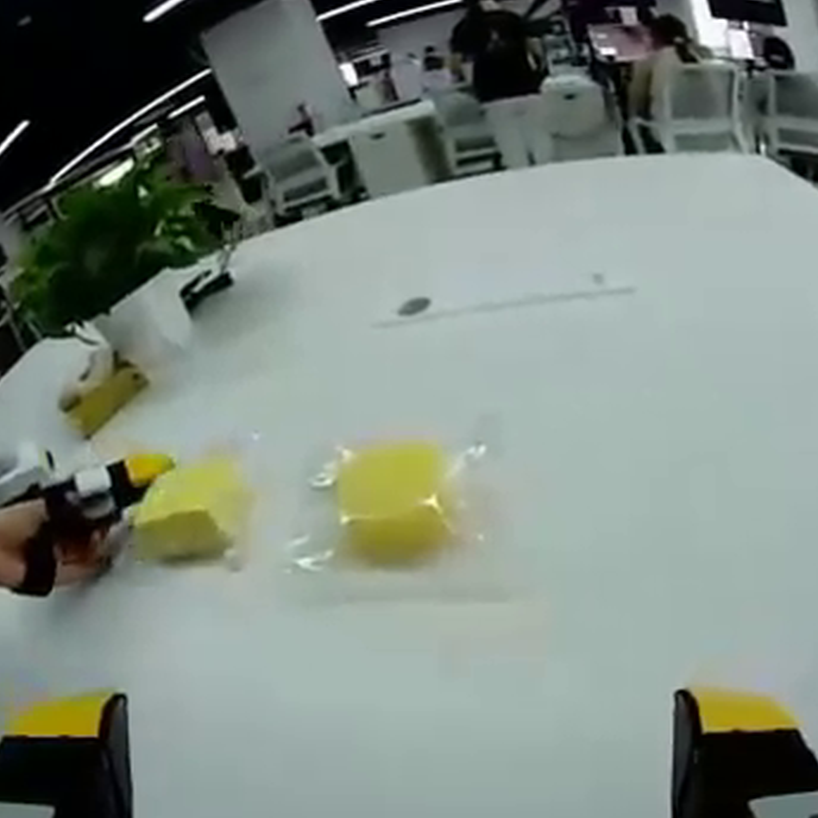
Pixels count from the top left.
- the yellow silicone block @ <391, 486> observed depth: 12.8 inches
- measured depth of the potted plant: 23.7 inches
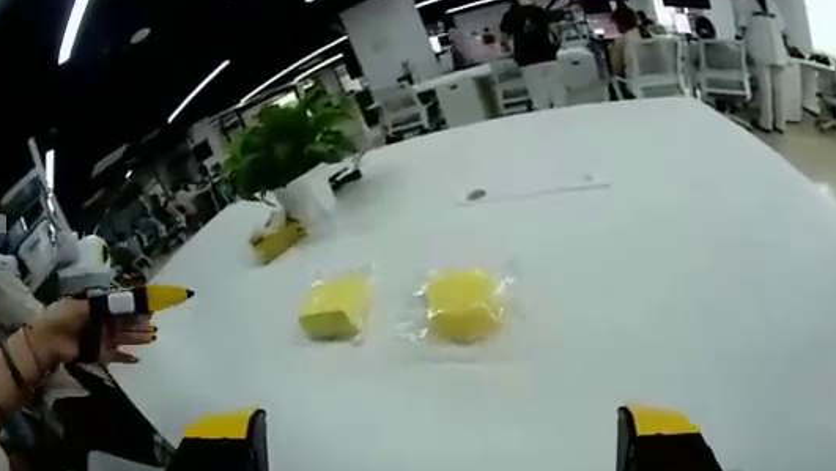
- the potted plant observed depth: 26.2 inches
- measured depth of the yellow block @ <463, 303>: 13.8 inches
